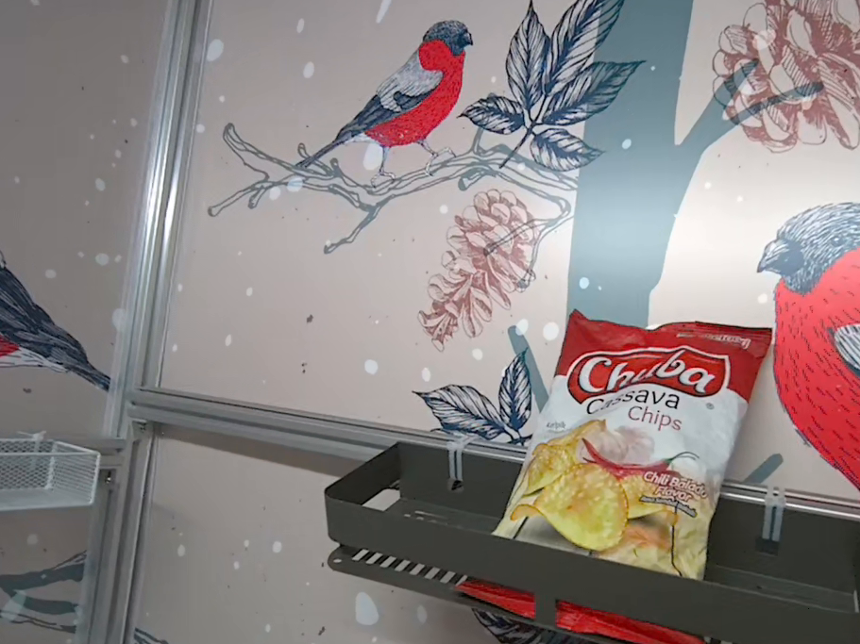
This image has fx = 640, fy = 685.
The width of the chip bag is 15.7 centimetres.
